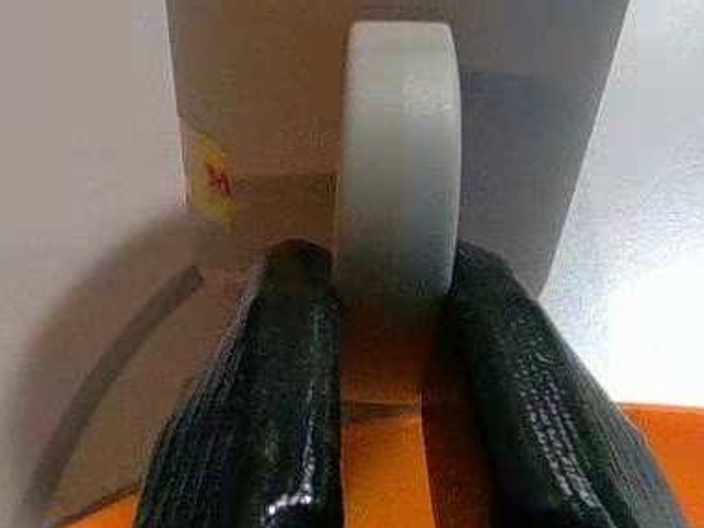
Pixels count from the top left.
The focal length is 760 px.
Input: Need depth of the spot at column 422, row 118 from the camera. Report lengths in mm. No need to be exact. Leave out the unit.
Output: 79
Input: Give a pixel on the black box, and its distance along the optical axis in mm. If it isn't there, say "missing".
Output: missing
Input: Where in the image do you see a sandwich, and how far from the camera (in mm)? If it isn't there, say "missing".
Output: missing
Input: Figure out whether the spot at column 182, row 287 or the spot at column 469, row 307 is nearer the camera.
Output: spot at column 469, row 307
Input: Locate a grey mug and estimate the distance from the camera (mm). If it isn't there, say "missing".
Output: column 402, row 19, 96 millimeters
